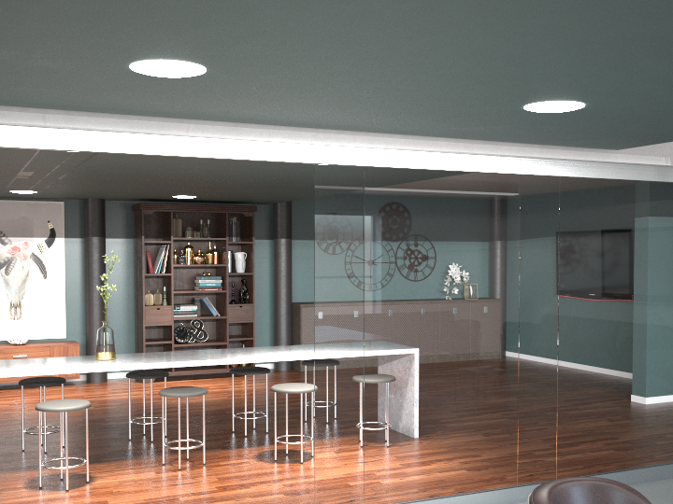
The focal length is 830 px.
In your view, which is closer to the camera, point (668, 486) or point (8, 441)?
point (668, 486)

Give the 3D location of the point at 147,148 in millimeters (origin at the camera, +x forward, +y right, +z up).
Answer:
(3799, -857, 466)

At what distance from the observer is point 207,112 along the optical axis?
3.59 meters

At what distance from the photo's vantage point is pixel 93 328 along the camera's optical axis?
915 cm

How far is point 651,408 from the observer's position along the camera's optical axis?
5117 millimetres

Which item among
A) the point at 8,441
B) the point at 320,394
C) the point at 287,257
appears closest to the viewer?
the point at 320,394

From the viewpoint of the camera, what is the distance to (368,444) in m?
4.29

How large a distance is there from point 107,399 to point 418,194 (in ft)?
16.1

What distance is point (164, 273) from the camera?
9.53 metres

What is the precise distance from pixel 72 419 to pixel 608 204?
4780mm

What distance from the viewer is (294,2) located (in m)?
2.03

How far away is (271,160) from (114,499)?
7.35 ft

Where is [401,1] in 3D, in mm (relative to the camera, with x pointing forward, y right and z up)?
(2016, 156, 601)

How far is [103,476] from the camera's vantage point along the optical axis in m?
5.27

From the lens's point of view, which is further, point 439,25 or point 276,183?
point 276,183

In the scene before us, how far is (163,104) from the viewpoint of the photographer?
3397mm

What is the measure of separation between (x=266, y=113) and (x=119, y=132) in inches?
26.9

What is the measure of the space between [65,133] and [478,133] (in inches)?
77.0

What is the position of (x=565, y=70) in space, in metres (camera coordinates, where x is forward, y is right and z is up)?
(2.75, 0.75, 0.60)

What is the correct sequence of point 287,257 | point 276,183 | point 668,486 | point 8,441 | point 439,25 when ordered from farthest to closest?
point 287,257, point 276,183, point 8,441, point 668,486, point 439,25

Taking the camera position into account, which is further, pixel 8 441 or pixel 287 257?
pixel 287 257

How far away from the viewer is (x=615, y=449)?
16.4 ft

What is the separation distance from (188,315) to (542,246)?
5.52 metres
